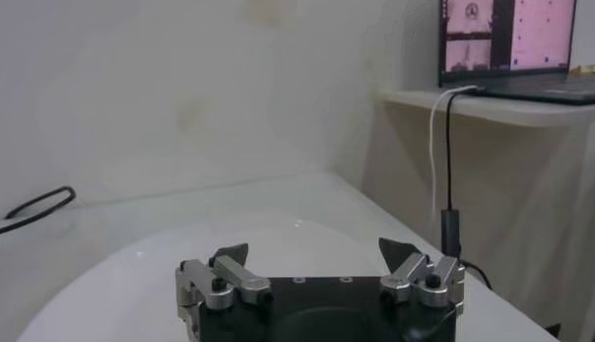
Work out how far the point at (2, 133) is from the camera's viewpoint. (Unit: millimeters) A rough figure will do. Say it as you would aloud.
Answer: five hundred twenty-five millimetres
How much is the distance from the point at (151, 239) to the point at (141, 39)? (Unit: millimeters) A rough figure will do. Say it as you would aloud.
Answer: three hundred fifty-two millimetres
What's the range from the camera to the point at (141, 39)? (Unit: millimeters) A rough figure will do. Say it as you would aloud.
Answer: five hundred fifty millimetres
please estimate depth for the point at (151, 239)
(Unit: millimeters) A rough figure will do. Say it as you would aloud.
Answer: four hundred millimetres
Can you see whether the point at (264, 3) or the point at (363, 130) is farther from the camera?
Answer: the point at (363, 130)
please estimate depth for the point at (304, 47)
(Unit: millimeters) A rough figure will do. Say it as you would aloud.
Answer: six hundred thirty-six millimetres
